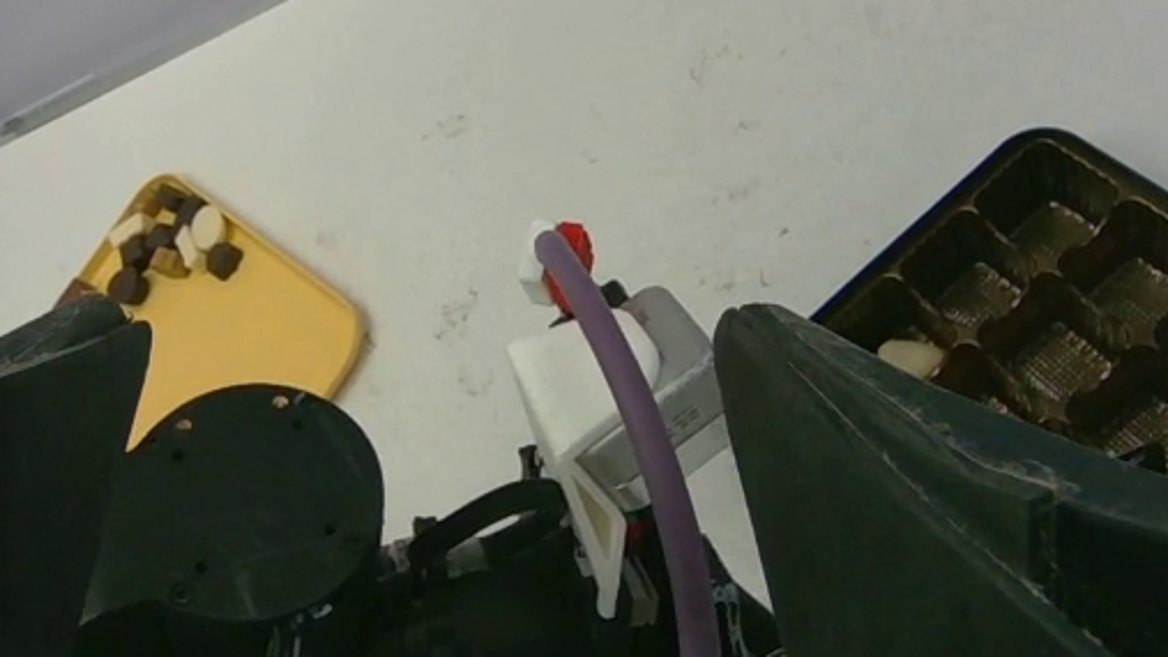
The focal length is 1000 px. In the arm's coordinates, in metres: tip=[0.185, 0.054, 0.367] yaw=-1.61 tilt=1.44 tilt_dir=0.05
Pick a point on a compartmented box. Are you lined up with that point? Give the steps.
Compartmented box: at (1125, 330)
Where the gripper would land if it went straight down: (897, 620)
Gap right in the image ≈ 0.112 m
Gap up in the image ≈ 0.093 m
Image right, in the arm's axes = (cos(yaw), sin(yaw)) = (cos(-1.61), sin(-1.61)) = (-0.039, -0.999)
Image up, in the arm's axes = (-sin(yaw), cos(yaw)) = (0.999, -0.039)
Move = gap right × image right + gap up × image up = 0.112 × (-0.039, -0.999) + 0.093 × (0.999, -0.039) = (0.089, -0.116) m
Target = tip + move = (0.185, 0.054) + (0.089, -0.116) = (0.274, -0.062) m
Distance to move = √(0.089² + (-0.116)²) = 0.146 m
Lined up (within 0.02 m)? 0.146 ≥ 0.02, so no
